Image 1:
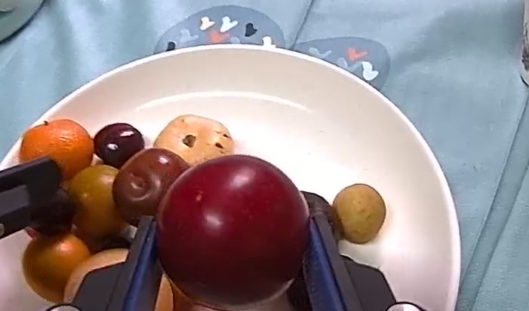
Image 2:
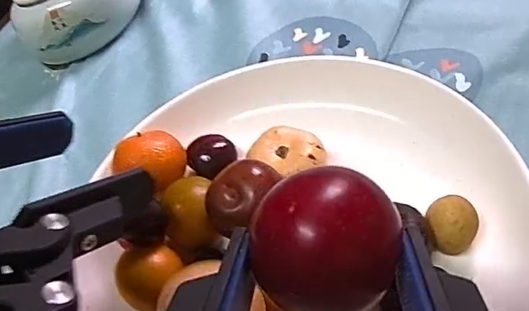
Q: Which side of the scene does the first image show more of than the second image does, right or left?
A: right
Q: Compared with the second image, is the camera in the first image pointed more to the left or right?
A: right
